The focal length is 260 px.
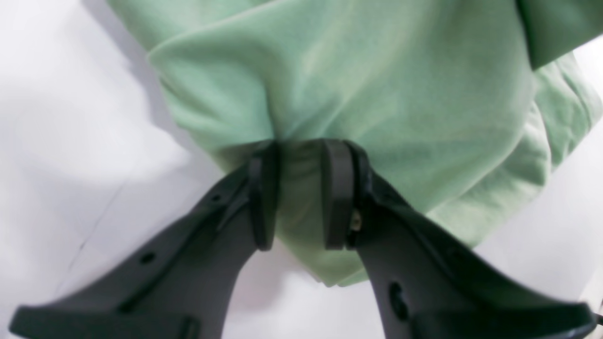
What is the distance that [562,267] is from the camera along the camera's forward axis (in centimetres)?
16.3

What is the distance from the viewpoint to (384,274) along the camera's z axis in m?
0.079

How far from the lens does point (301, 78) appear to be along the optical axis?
0.341 feet

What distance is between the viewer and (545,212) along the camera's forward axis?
15.7 cm

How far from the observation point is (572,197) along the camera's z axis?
0.161m

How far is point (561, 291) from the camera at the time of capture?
16.5 cm

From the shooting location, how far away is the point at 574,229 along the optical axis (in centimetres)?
16.4

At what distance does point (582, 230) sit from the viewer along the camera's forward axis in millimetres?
166
